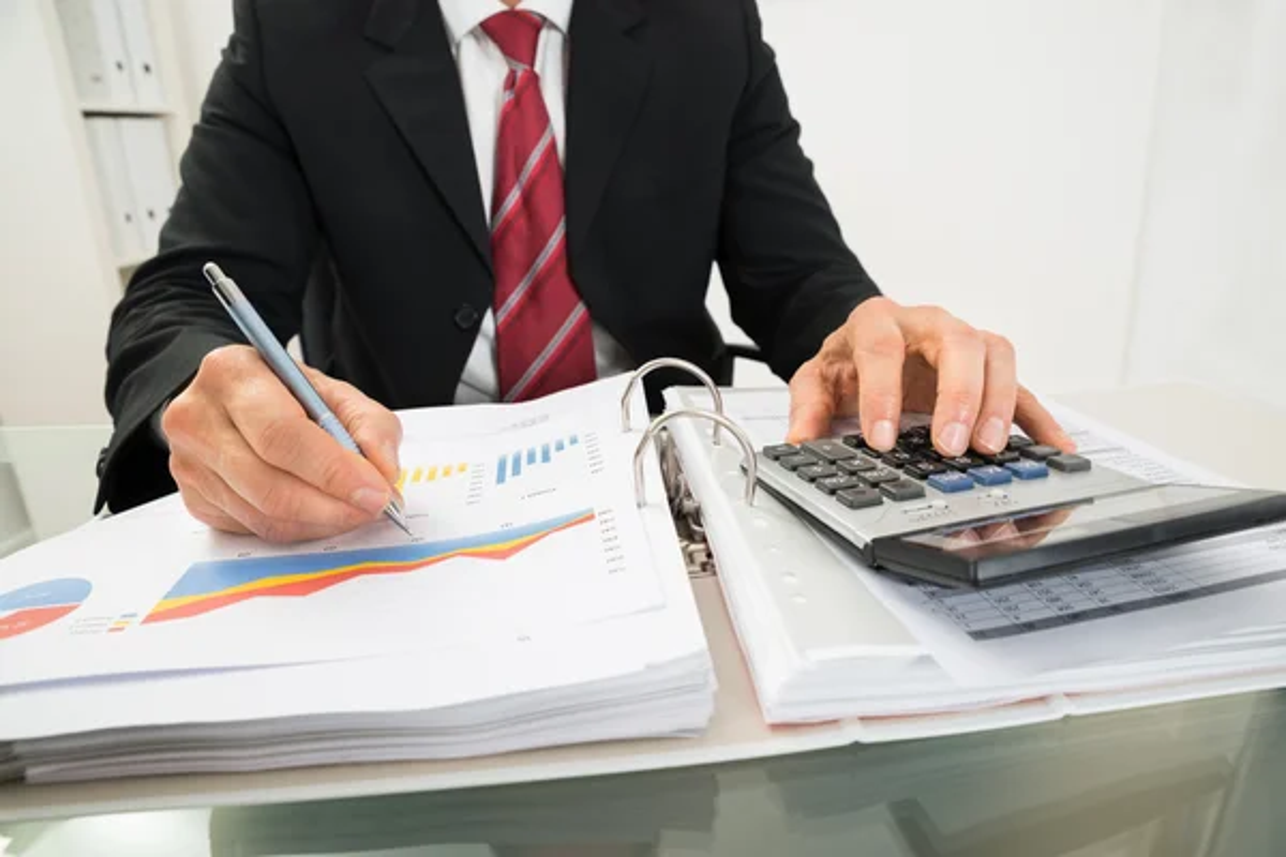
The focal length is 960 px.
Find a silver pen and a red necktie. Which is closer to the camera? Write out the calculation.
Silver pen: pixel (286, 369), depth ≈ 42.1 cm
Red necktie: pixel (530, 234), depth ≈ 76.9 cm
Compare the depths: 42.1 < 76.9
Closer to the camera: silver pen
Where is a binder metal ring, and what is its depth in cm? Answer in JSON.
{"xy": [701, 416], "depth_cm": 40.9}
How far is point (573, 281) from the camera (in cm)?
76.9
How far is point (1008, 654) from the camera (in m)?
0.33
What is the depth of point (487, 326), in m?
0.78
